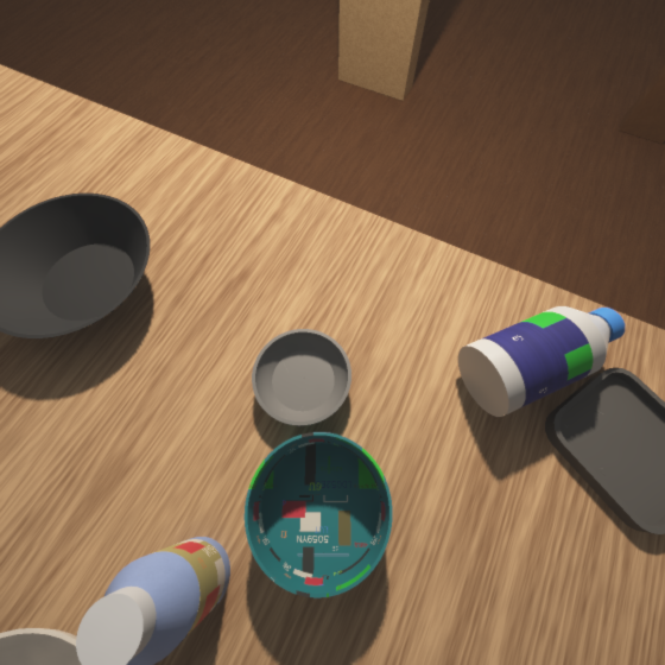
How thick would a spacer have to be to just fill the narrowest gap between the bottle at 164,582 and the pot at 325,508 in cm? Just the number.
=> 2.9
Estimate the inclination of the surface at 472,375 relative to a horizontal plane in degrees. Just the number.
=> 90
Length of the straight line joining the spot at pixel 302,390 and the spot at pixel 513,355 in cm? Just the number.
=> 17.4
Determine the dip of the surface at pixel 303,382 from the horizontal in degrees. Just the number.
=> 0
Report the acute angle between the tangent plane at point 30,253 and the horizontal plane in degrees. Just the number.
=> 50
